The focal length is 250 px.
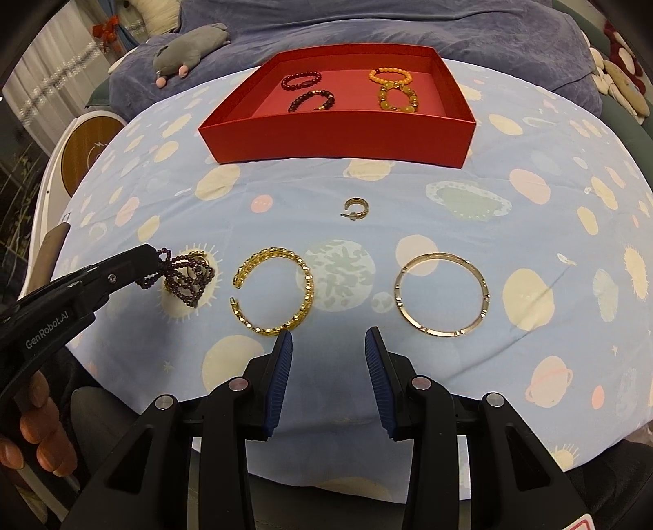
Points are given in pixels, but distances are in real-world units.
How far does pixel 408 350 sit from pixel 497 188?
15.4 cm

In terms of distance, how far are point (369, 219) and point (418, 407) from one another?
0.432ft

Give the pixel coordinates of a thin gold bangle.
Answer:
(443,294)

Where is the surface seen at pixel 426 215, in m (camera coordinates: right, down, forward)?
(0.070, -0.042, 0.168)

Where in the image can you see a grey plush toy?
(192, 45)

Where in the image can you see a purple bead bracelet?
(186,277)

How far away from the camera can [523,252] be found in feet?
0.471

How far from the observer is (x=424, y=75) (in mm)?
265

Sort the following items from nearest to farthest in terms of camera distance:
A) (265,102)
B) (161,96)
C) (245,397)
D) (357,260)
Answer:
(245,397)
(357,260)
(265,102)
(161,96)

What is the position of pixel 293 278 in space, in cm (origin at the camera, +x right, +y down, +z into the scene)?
(-2.2, 0.3, 16.4)

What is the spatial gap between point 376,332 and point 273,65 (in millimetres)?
392

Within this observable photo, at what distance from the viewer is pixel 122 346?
16.4 centimetres

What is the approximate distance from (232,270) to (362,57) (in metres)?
0.355

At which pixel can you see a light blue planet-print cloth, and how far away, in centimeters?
(531, 204), 15.8 centimeters

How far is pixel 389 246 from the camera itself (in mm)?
163

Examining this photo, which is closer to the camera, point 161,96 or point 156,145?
point 156,145

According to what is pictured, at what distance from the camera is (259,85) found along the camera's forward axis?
26.1 cm

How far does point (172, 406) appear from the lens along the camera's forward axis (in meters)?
0.062

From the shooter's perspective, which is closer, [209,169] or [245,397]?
[245,397]

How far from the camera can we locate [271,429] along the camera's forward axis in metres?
0.068

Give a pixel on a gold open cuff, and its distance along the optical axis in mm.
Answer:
[274, 292], 162 mm

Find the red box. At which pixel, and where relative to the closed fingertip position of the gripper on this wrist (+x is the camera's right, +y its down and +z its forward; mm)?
(339, 135), offset (8, -148, 51)

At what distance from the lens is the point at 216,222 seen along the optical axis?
0.197 meters
